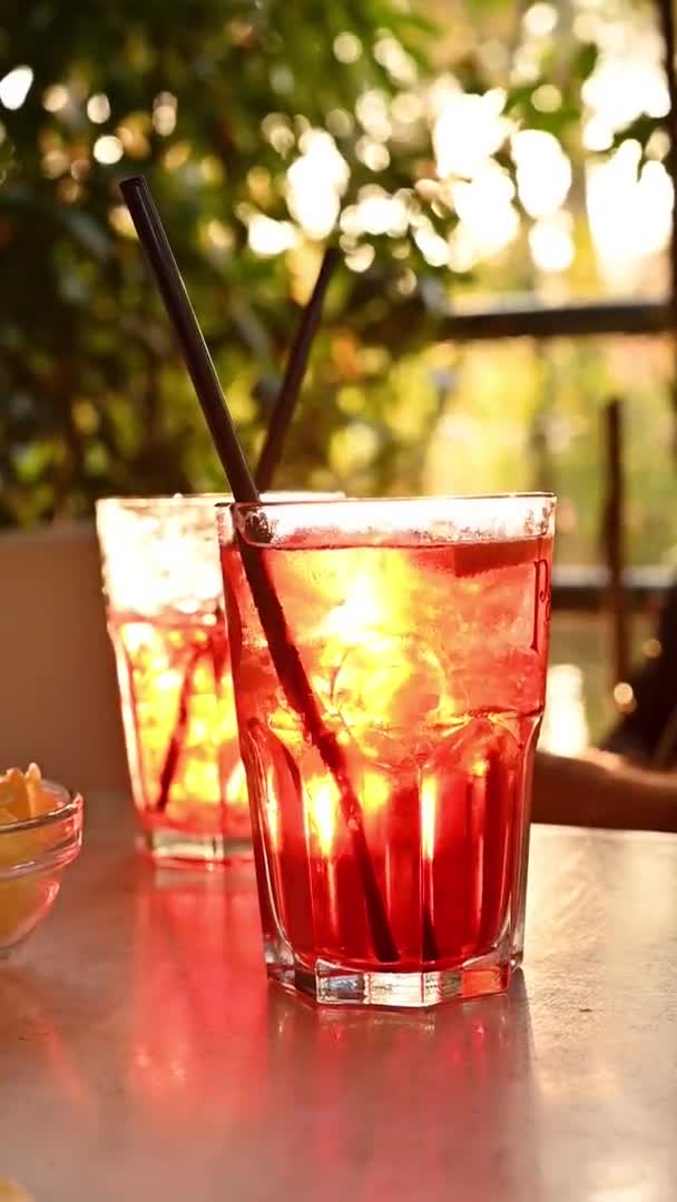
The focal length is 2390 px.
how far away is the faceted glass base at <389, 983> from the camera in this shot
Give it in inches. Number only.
23.2
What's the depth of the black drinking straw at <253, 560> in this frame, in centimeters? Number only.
59.1
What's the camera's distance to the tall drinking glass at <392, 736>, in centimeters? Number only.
59.5
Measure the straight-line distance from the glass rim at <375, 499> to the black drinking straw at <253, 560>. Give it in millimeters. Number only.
34
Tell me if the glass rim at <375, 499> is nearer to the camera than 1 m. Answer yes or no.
Yes
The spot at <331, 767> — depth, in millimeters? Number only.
602
